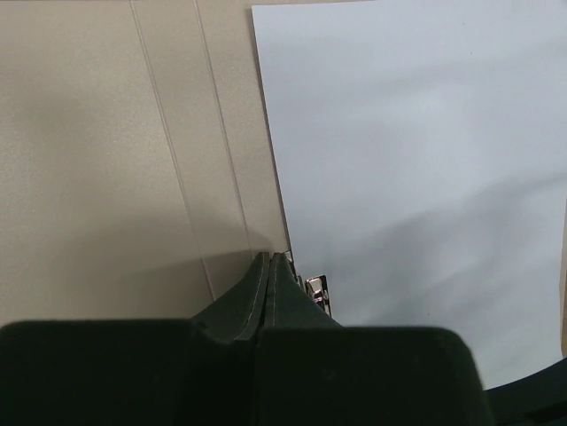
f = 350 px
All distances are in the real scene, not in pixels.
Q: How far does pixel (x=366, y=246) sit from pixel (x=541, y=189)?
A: 13.7 cm
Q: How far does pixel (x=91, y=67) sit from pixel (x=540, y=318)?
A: 30.6 cm
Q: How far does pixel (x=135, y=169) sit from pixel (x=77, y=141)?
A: 1.9 cm
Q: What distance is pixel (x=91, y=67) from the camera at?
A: 10.8 cm
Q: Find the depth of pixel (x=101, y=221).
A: 11.9 cm
